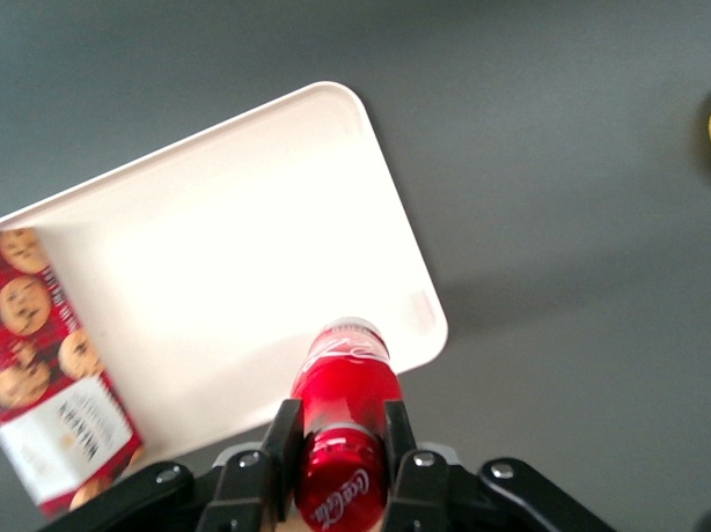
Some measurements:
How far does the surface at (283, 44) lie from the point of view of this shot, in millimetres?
367 mm.

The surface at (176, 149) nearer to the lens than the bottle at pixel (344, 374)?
Nope.

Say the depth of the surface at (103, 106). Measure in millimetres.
377 mm.

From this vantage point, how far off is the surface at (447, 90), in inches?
14.6 in.

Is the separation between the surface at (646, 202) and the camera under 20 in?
Yep.

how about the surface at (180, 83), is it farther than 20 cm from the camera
Yep.

